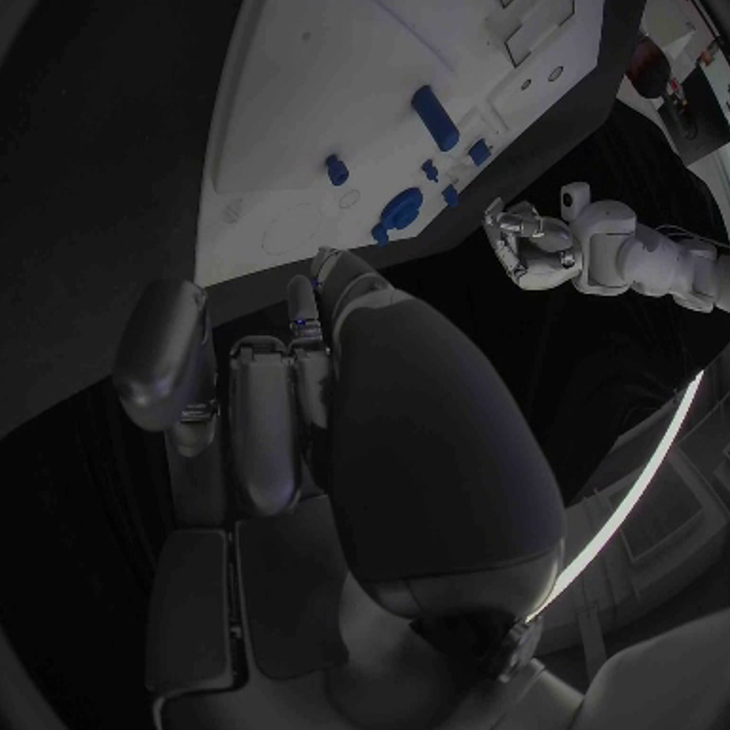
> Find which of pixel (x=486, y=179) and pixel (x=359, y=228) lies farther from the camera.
pixel (x=486, y=179)
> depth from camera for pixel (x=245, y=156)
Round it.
11 cm
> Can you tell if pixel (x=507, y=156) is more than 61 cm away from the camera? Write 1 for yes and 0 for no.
0
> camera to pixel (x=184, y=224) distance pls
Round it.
14 cm
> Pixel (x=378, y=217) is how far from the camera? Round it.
29 cm
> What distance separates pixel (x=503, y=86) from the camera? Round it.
16 cm
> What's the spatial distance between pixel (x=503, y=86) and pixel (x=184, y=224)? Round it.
29 cm
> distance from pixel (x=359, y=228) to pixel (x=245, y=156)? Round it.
20 cm
